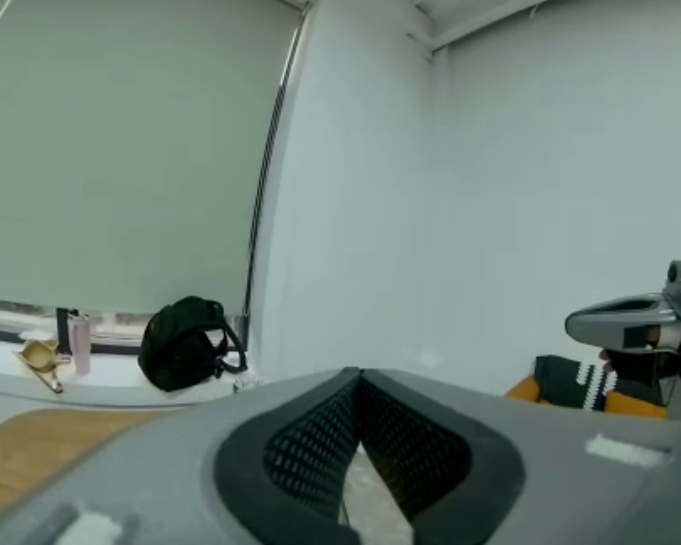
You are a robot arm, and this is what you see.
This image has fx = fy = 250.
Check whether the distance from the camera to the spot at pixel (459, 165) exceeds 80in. no
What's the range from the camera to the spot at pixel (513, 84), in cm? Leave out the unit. 110.7
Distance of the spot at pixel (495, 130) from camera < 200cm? yes
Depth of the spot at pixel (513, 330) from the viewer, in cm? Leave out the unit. 117.1
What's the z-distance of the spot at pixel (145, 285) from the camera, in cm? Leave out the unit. 102.7
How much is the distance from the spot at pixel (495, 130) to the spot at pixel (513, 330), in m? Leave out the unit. 1.173
